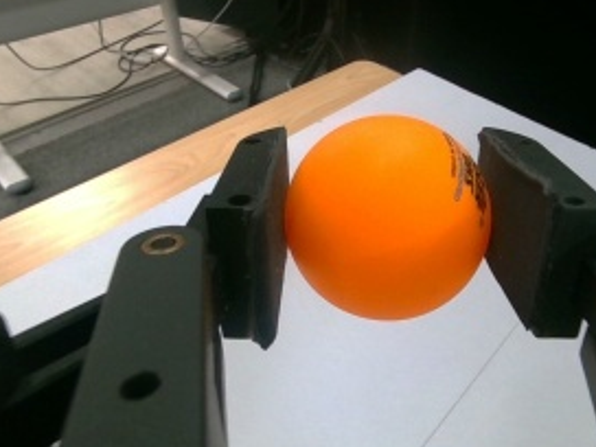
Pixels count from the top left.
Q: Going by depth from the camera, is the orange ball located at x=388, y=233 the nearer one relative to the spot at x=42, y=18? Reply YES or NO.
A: YES.
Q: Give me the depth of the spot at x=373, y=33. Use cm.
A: Around 163.5 centimetres.
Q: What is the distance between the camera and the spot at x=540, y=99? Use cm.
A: Around 123.9 centimetres.
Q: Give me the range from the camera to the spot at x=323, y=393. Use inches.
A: Around 12.4 inches.
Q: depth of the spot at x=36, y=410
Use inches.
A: Around 2.7 inches.
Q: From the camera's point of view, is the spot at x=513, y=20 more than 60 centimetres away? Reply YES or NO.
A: YES.
